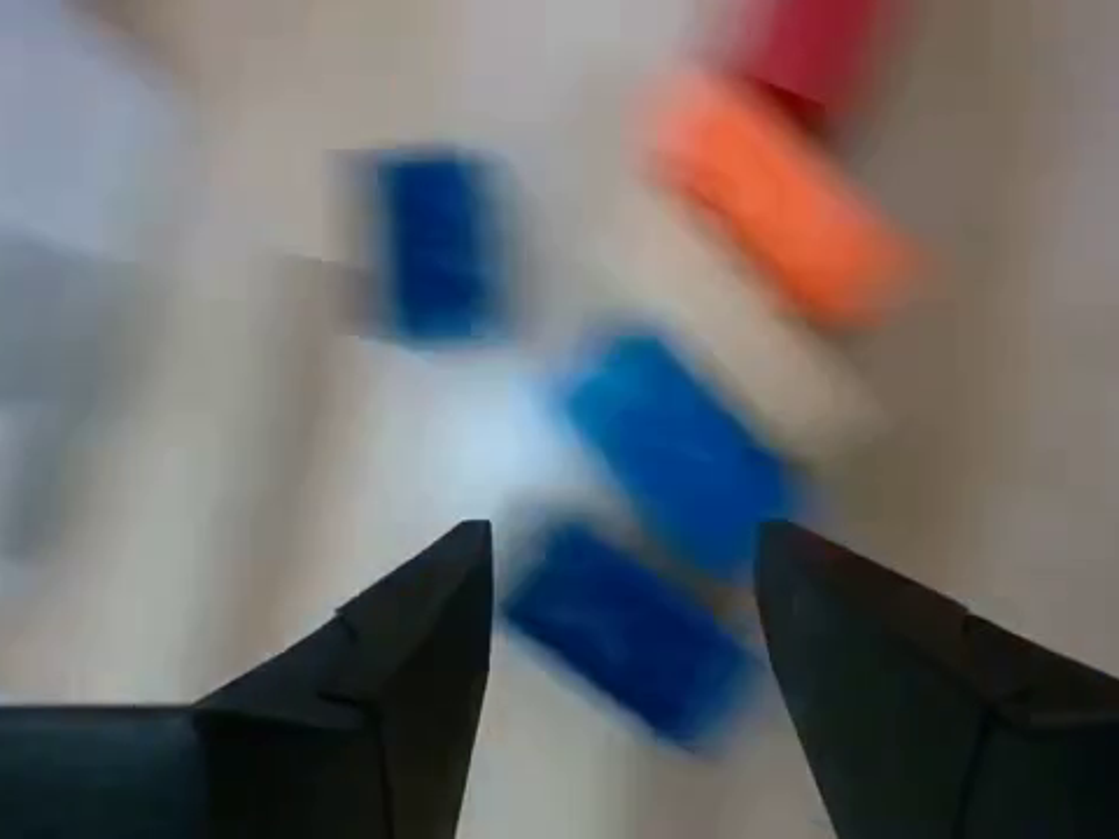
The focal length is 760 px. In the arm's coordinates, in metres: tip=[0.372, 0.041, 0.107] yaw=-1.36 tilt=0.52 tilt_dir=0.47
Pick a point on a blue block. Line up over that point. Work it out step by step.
Blue block: at (635, 637)
Where the gripper would land: (641, 552)
Offset right in the image ~ -0.002 m
Offset up in the image ~ -0.020 m
Image right, in the arm's axes = (cos(yaw), sin(yaw)) = (cos(-1.36), sin(-1.36)) = (0.209, -0.978)
Image up, in the arm's axes = (-sin(yaw), cos(yaw)) = (0.978, 0.209)
Move = offset right * image right + offset up * image up = -0.002 * (0.209, -0.978) + (-0.020) * (0.978, 0.209) = (-0.020, -0.002) m
Target = tip + move = (0.372, 0.041) + (-0.020, -0.002) = (0.352, 0.039) m
Distance to move = sqrt((-0.020)**2 + (-0.002)**2) = 0.02010 m
Already lined up (within 0.02 m)? 0.02010 >= 0.02, so no
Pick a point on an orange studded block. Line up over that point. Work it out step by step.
Orange studded block: at (740, 161)
Where the gripper would land: (641, 552)
Offset right in the image ~ 0.025 m
Offset up in the image ~ 0.089 m
Image right, in the arm's axes = (cos(yaw), sin(yaw)) = (cos(-1.36), sin(-1.36)) = (0.209, -0.978)
Image up, in the arm's axes = (-sin(yaw), cos(yaw)) = (0.978, 0.209)
Move = offset right * image right + offset up * image up = 0.025 * (0.209, -0.978) + 0.089 * (0.978, 0.209) = (0.092, -0.006) m
Target = tip + move = (0.372, 0.041) + (0.092, -0.006) = (0.464, 0.035) m
Distance to move = sqrt(0.092**2 + (-0.006)**2) = 0.092 m
Already lined up (within 0.02 m)? 0.092 >= 0.02, so no
